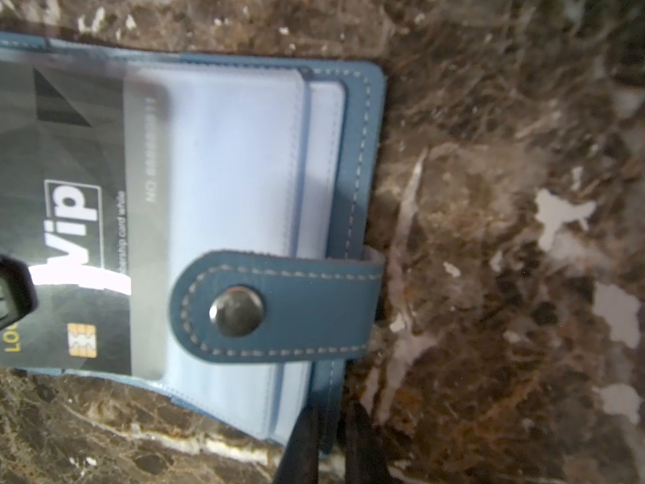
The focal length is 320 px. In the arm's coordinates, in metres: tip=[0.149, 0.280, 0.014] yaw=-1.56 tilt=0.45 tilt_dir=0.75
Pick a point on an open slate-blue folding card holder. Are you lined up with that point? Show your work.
Open slate-blue folding card holder: pixel (220, 189)
Spot straight below the gripper: (326, 423)
Error right in the picture: about -0.025 m
Error up in the picture: about 0.063 m
Picture right, in the arm's axes = (cos(yaw), sin(yaw)) = (cos(-1.56), sin(-1.56)) = (0.011, -1.000)
Picture up, in the arm's axes = (-sin(yaw), cos(yaw)) = (1.000, 0.011)
Move = error right * picture right + error up * picture up = -0.025 * (0.011, -1.000) + 0.063 * (1.000, 0.011) = (0.063, 0.026) m
Goal = tip + move = (0.149, 0.280) + (0.063, 0.026) = (0.212, 0.306) m
Length of the move = sqrt(0.063^2 + 0.026^2) = 0.068 m
Lined up (within 0.02 m)? 0.068 >= 0.02, so no
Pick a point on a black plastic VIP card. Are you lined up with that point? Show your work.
Black plastic VIP card: pixel (71, 163)
Spot straight below the gripper: (326, 423)
Error right in the picture: about -0.073 m
Error up in the picture: about 0.071 m
Picture right, in the arm's axes = (cos(yaw), sin(yaw)) = (cos(-1.56), sin(-1.56)) = (0.011, -1.000)
Picture up, in the arm's axes = (-sin(yaw), cos(yaw)) = (1.000, 0.011)
Move = error right * picture right + error up * picture up = -0.073 * (0.011, -1.000) + 0.071 * (1.000, 0.011) = (0.070, 0.074) m
Goal = tip + move = (0.149, 0.280) + (0.070, 0.074) = (0.219, 0.354) m
Length of the move = sqrt(0.070^2 + 0.074^2) = 0.102 m
Lined up (within 0.02 m)? 0.102 >= 0.02, so no
